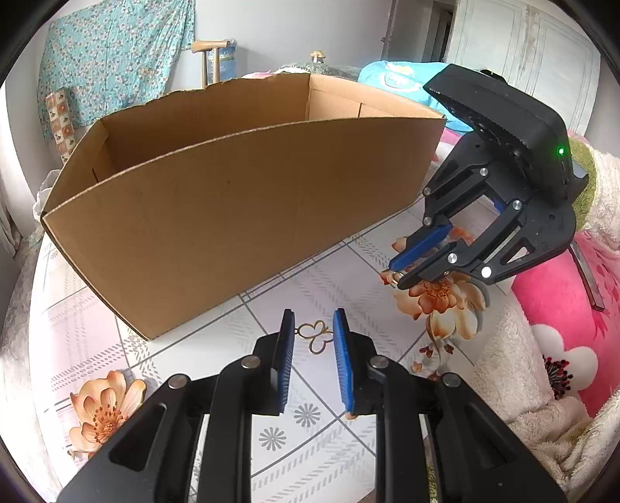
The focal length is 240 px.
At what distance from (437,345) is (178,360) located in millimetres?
177

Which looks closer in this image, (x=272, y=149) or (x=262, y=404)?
(x=262, y=404)

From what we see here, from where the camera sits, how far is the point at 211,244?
0.369ft

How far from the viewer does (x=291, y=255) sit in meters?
0.169

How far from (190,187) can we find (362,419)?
14.8 cm

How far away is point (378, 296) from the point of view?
0.564 ft

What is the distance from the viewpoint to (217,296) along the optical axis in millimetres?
146

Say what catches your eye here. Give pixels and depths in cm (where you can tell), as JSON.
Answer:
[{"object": "large open cardboard box", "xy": [240, 201], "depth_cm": 10.6}, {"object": "ring", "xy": [394, 276]}, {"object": "gold butterfly-shaped pendant", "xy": [316, 337], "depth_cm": 14.7}, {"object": "table", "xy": [337, 283], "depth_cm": 17.6}]

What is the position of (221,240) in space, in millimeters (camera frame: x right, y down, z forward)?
(-45, -10, 115)

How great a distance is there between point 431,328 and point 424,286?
0.038m

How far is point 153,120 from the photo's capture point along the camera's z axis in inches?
7.55

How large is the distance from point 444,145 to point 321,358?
1.329 ft

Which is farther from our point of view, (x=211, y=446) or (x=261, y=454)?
(x=261, y=454)

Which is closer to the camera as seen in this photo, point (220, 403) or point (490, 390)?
point (220, 403)

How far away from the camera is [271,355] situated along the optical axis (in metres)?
0.085

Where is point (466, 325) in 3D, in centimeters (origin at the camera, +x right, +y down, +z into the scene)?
(12.7, 5.3, 15.8)

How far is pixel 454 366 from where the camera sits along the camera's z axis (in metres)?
0.136

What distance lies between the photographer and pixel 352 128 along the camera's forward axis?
0.112m
